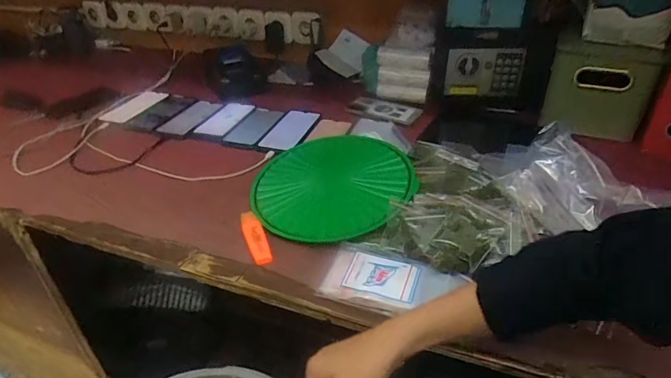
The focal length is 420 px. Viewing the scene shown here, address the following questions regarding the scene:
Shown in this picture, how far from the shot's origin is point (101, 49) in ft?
4.577

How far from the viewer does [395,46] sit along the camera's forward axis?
95.7 cm

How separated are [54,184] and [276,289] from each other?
0.560 m

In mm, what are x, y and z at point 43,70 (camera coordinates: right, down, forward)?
(-973, -394, 1402)

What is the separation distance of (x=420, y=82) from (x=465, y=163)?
0.315 meters

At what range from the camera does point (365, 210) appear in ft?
1.947

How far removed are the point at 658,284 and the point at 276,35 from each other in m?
1.052

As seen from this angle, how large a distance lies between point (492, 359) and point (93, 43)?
150.0cm

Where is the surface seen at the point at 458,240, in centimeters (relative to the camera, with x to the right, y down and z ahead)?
(15.5, 6.5, 53.1)

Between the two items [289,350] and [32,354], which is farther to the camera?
[289,350]

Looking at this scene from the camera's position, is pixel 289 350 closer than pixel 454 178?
No

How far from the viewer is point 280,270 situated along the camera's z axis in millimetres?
535

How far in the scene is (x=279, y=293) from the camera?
1.672 ft

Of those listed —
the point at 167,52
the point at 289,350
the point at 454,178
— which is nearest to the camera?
the point at 454,178

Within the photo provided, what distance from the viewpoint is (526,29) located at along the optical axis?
2.821 feet

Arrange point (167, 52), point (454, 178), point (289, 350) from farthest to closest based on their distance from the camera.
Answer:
point (167, 52) > point (289, 350) > point (454, 178)

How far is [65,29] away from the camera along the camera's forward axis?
1.343 m

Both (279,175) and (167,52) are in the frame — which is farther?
(167,52)

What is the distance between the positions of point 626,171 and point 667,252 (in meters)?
0.499

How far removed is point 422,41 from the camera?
96.6 centimetres

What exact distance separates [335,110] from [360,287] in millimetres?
532

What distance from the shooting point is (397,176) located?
644mm

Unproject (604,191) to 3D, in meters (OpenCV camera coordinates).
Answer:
(0.374, 0.003, 0.584)
